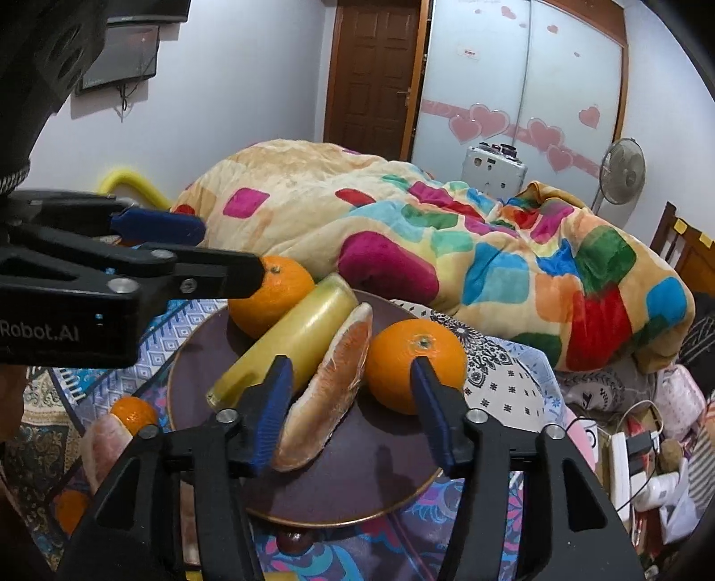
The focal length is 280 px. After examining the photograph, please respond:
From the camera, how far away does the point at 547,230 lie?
1.913ft

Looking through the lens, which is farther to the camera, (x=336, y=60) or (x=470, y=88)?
(x=336, y=60)

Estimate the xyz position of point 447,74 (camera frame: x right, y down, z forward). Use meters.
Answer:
(0.653, -1.477, 1.315)

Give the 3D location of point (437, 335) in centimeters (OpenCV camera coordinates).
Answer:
(5.2, 2.3, 15.9)

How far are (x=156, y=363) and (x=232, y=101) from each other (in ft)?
5.86

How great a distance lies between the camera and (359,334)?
0.15 meters

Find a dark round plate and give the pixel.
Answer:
[358,474]

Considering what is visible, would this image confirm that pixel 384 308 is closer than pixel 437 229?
Yes

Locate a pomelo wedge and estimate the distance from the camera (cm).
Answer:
(331, 389), 13.9 cm

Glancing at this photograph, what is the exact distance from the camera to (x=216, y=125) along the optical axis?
128.1 centimetres

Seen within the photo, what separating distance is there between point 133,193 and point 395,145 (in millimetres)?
2118

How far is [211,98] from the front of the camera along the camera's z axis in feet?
3.72

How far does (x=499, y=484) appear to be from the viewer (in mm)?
47

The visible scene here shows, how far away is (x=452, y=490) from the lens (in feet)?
0.41

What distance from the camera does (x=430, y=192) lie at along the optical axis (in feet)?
2.61

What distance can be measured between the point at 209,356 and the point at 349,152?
0.90m

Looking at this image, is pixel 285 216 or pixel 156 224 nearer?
pixel 156 224

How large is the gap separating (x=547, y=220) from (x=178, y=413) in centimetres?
83.4

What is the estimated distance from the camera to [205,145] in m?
1.27
